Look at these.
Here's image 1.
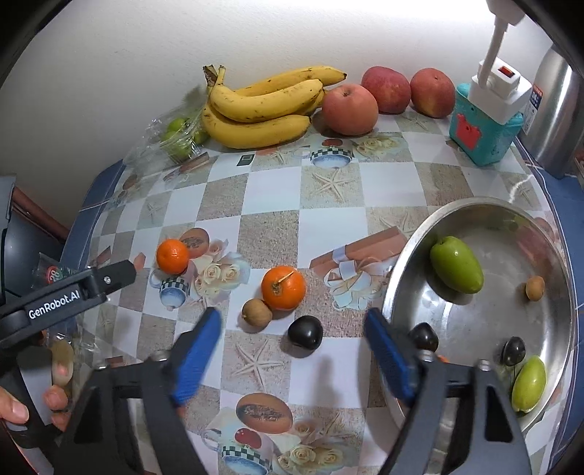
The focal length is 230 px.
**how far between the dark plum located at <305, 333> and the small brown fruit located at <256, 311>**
Going straight from the dark plum located at <305, 333> to the small brown fruit located at <256, 311> covers 0.043 meters.

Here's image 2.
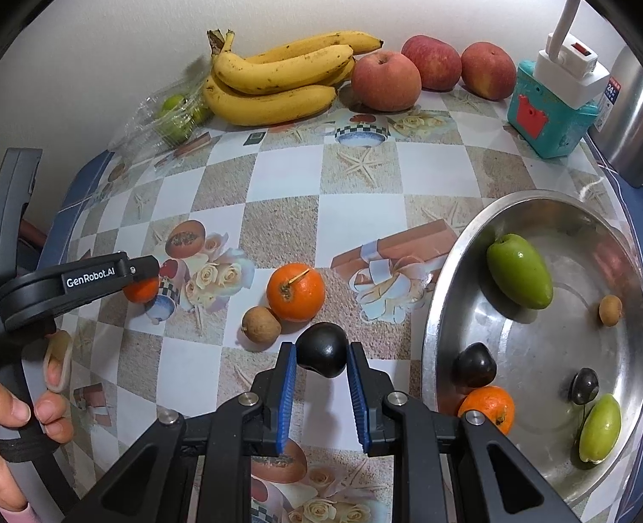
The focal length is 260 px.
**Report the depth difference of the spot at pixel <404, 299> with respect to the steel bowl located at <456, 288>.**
Depth-wise, the spot at pixel <404, 299> exceeds the steel bowl located at <456, 288> by 0.029 meters.

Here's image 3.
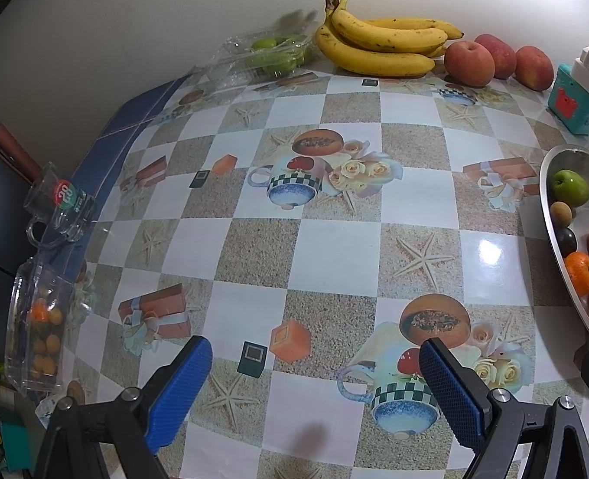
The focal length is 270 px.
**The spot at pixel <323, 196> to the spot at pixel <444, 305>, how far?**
The direct distance between the spot at pixel <323, 196> and the spot at pixel <444, 305> works out to 0.135 meters.

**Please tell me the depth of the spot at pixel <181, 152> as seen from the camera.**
In this image, the depth of the spot at pixel <181, 152> is roughly 0.321 meters.

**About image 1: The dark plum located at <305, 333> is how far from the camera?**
The photo places the dark plum located at <305, 333> at a depth of 0.161 meters.

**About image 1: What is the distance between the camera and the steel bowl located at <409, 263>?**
Measured from the camera, the steel bowl located at <409, 263> is 0.152 meters away.

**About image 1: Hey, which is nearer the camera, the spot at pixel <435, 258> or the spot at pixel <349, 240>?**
Between the spot at pixel <435, 258> and the spot at pixel <349, 240>, the lens is nearest to the spot at pixel <435, 258>.

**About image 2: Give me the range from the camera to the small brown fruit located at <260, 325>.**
The range from the camera to the small brown fruit located at <260, 325> is 0.155 meters.

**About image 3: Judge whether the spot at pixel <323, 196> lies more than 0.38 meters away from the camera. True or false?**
False.

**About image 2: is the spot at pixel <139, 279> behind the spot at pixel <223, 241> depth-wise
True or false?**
False.

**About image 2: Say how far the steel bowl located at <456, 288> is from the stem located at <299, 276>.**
The real-world distance between the steel bowl located at <456, 288> and the stem located at <299, 276> is approximately 0.092 meters.

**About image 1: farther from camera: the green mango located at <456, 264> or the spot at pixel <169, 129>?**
Of the two, the green mango located at <456, 264> and the spot at pixel <169, 129>, the farther is the spot at pixel <169, 129>.

